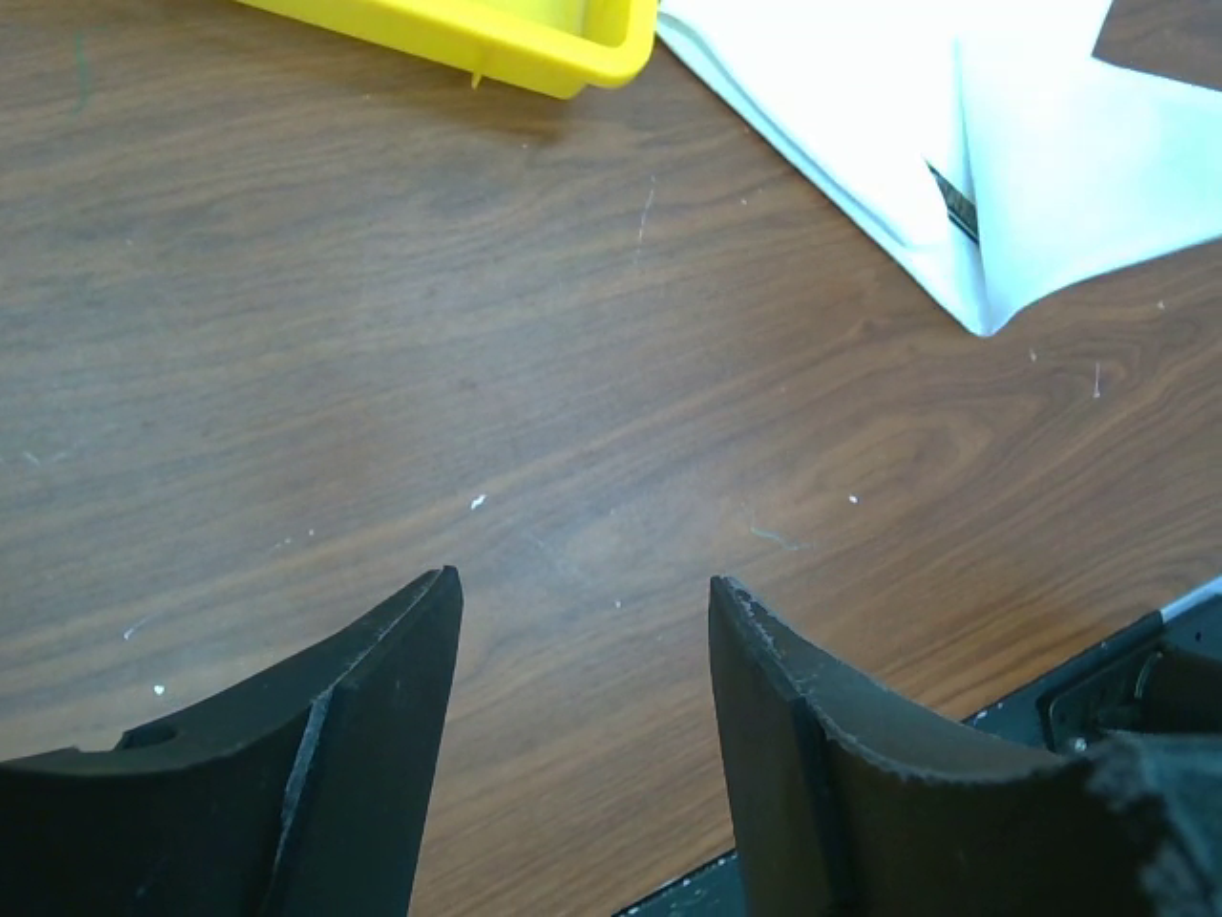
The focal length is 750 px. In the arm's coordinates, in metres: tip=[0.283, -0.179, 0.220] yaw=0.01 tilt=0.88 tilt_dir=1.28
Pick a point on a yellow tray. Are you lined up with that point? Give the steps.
Yellow tray: at (558, 48)
Spot straight below the gripper: (446, 511)
Offset right in the picture ~ 0.034 m
Offset up in the picture ~ 0.185 m
Picture right, in the arm's axes = (cos(yaw), sin(yaw)) = (cos(0.01), sin(0.01)) = (1.000, 0.010)
Picture up, in the arm's axes = (-sin(yaw), cos(yaw)) = (-0.010, 1.000)
Move = offset right * picture right + offset up * picture up = 0.034 * (1.000, 0.010) + 0.185 * (-0.010, 1.000) = (0.032, 0.185) m
Target = tip + move = (0.283, -0.179) + (0.032, 0.185) = (0.315, 0.006) m
Distance to move = sqrt(0.032**2 + 0.185**2) = 0.188 m
Lined up (within 0.02 m)? 0.188 >= 0.02, so no
